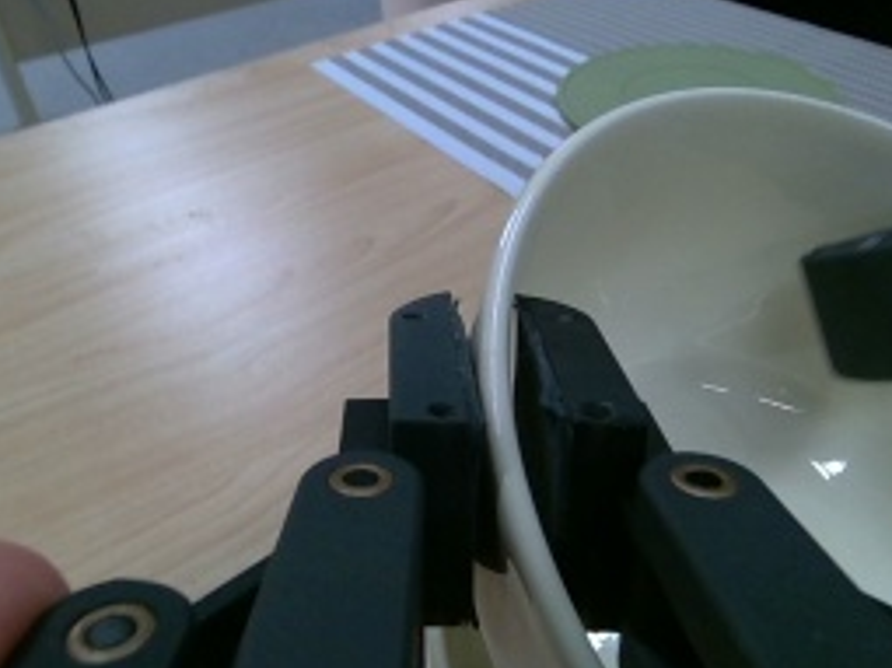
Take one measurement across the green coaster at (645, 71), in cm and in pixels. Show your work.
Real size: about 15.7 cm
Opposite edges: (556, 93), (803, 66)
Apparent size = sqrt((803 - 556)^2 + (93 - 66)^2) = 248 px
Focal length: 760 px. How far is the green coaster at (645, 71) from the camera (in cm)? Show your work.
Distance from the camera = focal length * real size / apparent size = 760 * 15.7 / 248 = 48.1 cm
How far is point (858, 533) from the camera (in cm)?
16.4
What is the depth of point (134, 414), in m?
0.284
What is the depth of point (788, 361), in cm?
16.7
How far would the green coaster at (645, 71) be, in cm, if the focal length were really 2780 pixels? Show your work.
Distance from the camera = focal length * real size / apparent size = 2780 * 15.7 / 248 = 176.0 cm
